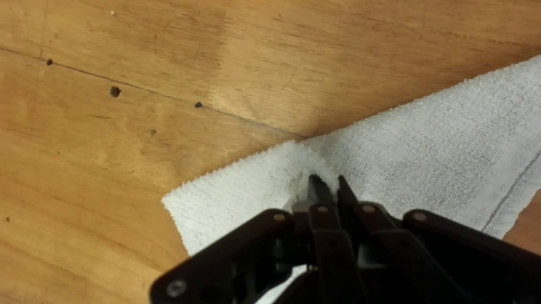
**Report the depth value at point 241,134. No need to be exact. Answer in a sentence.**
Along the camera's viewing axis, point 241,134 is 247 mm out.

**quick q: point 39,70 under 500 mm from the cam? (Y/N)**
Y

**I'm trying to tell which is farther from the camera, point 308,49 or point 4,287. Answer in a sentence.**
Of point 308,49 and point 4,287, the more distant from the viewpoint is point 4,287.

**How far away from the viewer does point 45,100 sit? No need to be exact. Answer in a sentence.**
Looking through the camera, point 45,100 is about 282 mm away.

